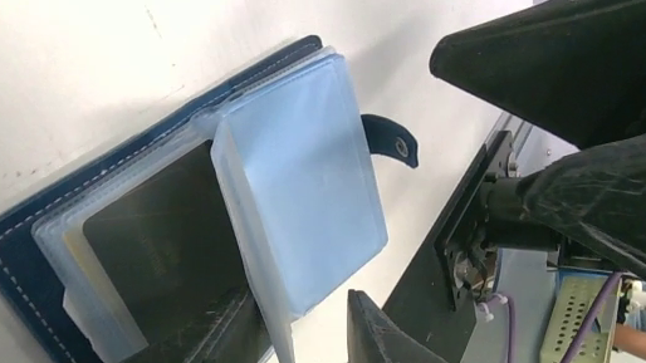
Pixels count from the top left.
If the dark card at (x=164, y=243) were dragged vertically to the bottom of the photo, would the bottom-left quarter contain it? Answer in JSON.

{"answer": "yes"}

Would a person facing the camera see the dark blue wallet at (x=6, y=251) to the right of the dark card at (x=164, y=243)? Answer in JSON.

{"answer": "yes"}

